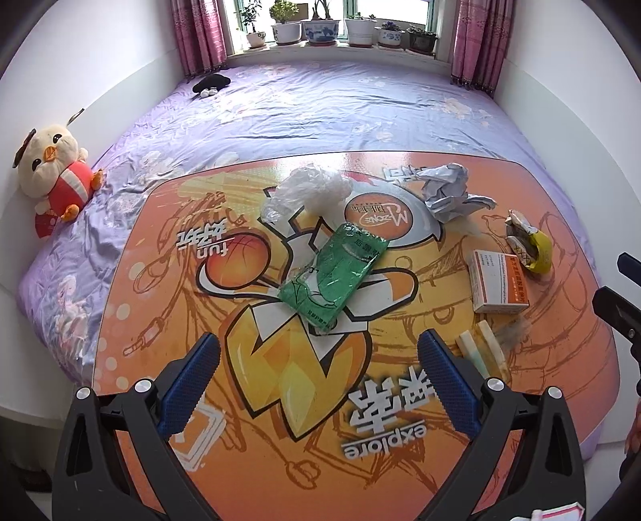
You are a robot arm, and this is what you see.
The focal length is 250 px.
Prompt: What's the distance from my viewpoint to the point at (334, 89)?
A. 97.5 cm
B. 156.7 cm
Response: A. 97.5 cm

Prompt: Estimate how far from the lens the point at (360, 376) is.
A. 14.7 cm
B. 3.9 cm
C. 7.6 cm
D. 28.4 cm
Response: A. 14.7 cm

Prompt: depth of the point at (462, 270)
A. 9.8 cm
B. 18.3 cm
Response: B. 18.3 cm

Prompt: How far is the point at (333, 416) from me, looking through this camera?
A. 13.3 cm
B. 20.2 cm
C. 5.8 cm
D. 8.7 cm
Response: A. 13.3 cm

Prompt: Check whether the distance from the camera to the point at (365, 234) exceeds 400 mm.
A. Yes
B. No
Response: B. No

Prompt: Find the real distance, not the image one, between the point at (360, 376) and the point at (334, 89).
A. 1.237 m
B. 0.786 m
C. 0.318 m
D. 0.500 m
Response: A. 1.237 m

